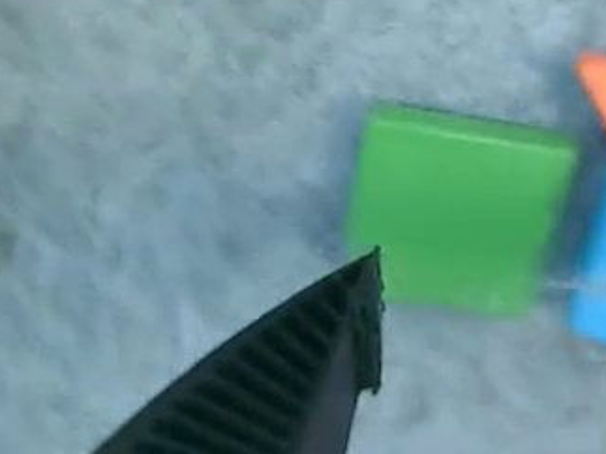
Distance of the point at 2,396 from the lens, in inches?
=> 7.8in
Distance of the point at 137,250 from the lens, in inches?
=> 6.8in
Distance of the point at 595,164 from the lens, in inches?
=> 5.8in
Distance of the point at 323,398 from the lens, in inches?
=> 4.2in
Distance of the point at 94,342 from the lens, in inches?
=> 7.3in
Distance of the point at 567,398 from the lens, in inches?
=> 6.7in
